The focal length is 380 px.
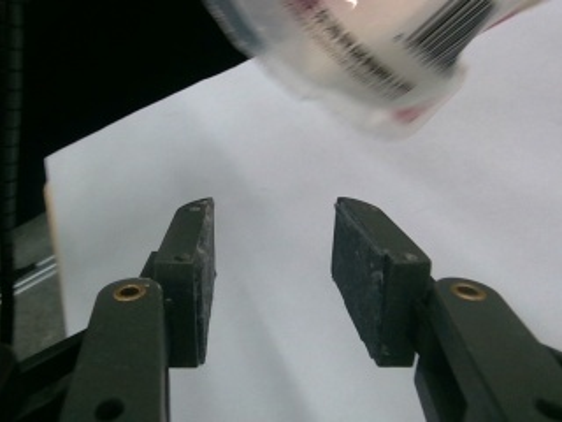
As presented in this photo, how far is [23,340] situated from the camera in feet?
3.342

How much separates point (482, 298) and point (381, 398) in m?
0.126

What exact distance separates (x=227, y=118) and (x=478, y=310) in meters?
0.311

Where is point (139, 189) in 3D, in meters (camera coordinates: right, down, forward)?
(-0.120, -0.019, 0.312)

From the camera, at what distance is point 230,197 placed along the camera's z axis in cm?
28.1

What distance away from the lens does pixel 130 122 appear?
1.258 ft

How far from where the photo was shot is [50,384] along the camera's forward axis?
0.062 metres

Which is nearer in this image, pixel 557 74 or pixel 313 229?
pixel 313 229

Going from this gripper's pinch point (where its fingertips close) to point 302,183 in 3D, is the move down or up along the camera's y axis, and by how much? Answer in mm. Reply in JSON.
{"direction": "up", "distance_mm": 28}

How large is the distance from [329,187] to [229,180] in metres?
0.079

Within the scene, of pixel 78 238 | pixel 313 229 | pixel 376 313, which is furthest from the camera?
pixel 78 238

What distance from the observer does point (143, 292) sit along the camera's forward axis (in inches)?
2.75

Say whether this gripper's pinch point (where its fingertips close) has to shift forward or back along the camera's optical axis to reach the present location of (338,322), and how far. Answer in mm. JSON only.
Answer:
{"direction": "forward", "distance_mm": 91}

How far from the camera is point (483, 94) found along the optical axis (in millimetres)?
295

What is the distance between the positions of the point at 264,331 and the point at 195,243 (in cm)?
14.0

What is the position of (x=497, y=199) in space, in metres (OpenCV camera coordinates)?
(0.125, -0.007, 0.234)

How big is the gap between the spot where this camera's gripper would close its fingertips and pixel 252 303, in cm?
11.9

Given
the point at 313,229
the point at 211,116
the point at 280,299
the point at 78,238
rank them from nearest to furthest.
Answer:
the point at 280,299, the point at 313,229, the point at 78,238, the point at 211,116

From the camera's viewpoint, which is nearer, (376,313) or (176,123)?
(376,313)

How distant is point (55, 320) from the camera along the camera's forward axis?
104.1 cm

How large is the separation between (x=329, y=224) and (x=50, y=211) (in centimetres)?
24.6

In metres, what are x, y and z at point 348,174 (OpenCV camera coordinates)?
(0.046, -0.025, 0.270)

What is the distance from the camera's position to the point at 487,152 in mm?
258

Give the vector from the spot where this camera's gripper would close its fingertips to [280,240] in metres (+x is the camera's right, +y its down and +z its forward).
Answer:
(0.001, 0.010, 0.134)

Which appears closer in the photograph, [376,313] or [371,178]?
[376,313]

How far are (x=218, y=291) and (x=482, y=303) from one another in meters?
0.180

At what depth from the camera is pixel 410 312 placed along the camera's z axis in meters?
0.078
